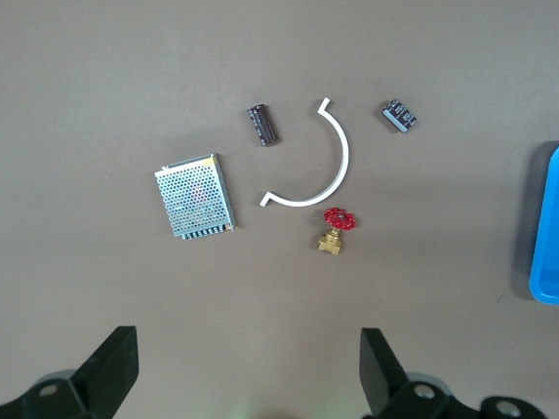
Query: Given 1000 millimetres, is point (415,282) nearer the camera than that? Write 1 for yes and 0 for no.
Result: 1
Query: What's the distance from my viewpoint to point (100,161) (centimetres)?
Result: The depth is 63.8 centimetres.
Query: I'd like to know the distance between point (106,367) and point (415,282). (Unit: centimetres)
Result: Close to 60.7 centimetres.
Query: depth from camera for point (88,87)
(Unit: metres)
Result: 0.614 metres from the camera.
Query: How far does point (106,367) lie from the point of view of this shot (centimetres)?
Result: Depth: 12.2 centimetres.
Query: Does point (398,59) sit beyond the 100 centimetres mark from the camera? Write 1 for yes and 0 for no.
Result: 0
